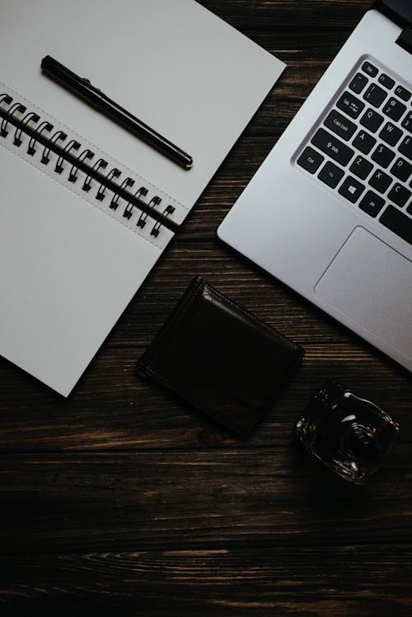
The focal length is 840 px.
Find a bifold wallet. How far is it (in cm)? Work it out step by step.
Pixel: (221, 357)
Endpoints: (165, 324), (277, 392)
Apparent size = √((277 - 165)² + (392 - 324)²) = 131 px
Actual size ≈ 10.0 cm
Depth = focal length × actual size / apparent size = 840 × 10.0 / 131 = 64.1 cm
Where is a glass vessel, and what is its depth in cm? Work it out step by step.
Pixel: (346, 432)
Endpoints: (310, 402), (381, 461)
Apparent size = √((381 - 310)² + (461 - 402)²) = 92 px
Actual size ≈ 7.0 cm
Depth = focal length × actual size / apparent size = 840 × 7.0 / 92 = 63.9 cm
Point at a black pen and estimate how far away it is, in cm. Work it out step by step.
Pixel: (114, 110)
Endpoints: (41, 61), (191, 165)
Apparent size = √((191 - 41)² + (165 - 61)²) = 183 px
Actual size ≈ 13.8 cm
Depth = focal length × actual size / apparent size = 840 × 13.8 / 183 = 63.3 cm
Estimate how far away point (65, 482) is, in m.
0.64
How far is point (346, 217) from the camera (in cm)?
63.7
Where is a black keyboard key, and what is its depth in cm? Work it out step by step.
Pixel: (332, 147)
Endpoints: (315, 133), (349, 159)
Apparent size = √((349 - 315)² + (159 - 133)²) = 43 px
Actual size ≈ 3.2 cm
Depth = focal length × actual size / apparent size = 840 × 3.2 / 43 = 62.5 cm
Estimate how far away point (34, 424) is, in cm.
64.2
